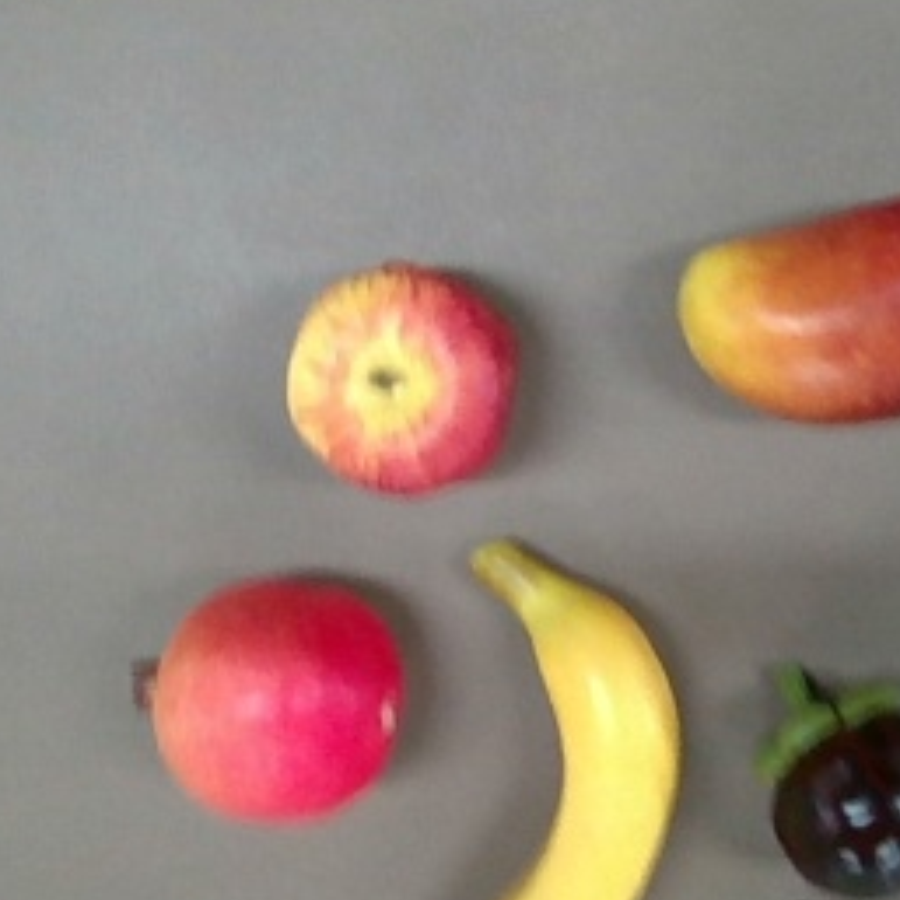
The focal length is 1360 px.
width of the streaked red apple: 67 mm
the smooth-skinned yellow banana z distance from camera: 436 mm
